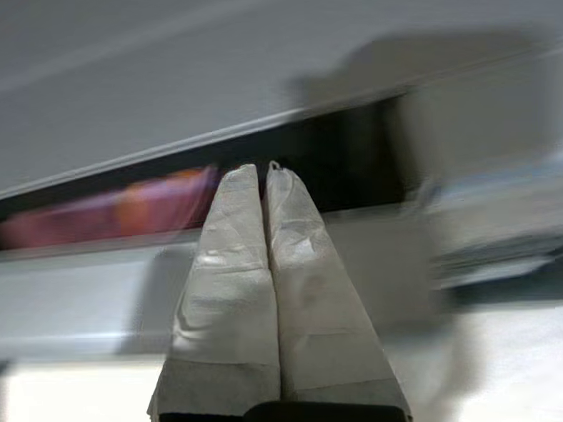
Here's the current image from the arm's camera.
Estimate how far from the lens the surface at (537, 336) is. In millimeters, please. 351 millimeters from the camera.
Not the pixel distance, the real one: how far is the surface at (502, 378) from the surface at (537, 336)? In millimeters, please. Best guess: 38 millimeters.
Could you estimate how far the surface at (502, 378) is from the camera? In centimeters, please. Looks like 35 centimeters.
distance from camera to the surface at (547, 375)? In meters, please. The surface at (547, 375) sits about 0.34 meters away.
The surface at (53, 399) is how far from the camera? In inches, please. I'd estimate 16 inches.
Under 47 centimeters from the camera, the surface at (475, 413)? Yep.
